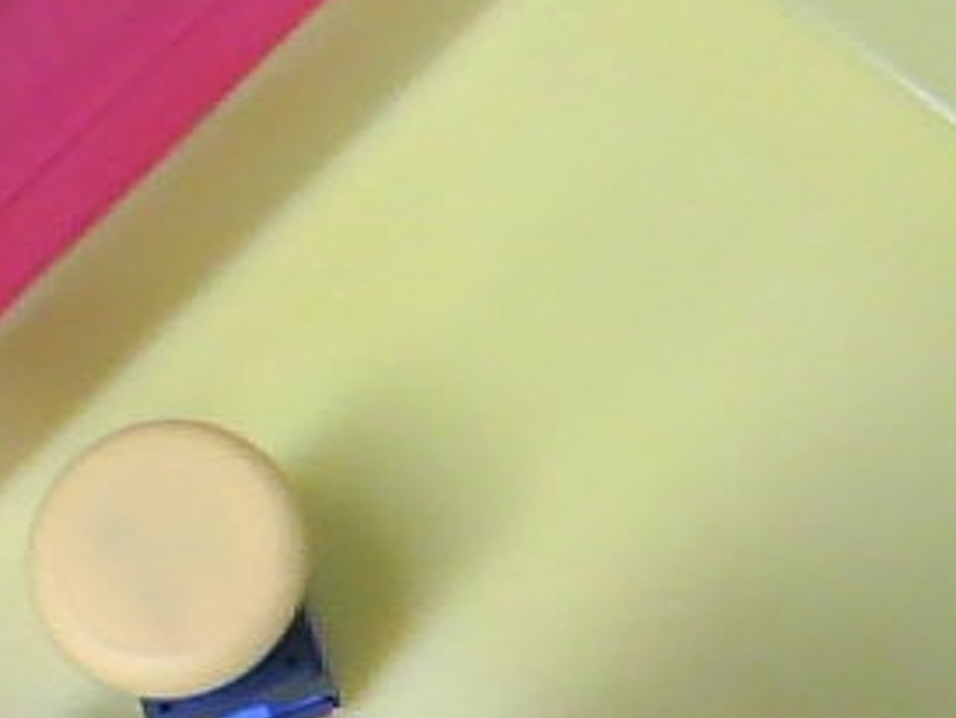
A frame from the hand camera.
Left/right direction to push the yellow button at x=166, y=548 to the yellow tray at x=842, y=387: right.
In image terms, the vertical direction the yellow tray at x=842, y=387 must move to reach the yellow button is down.
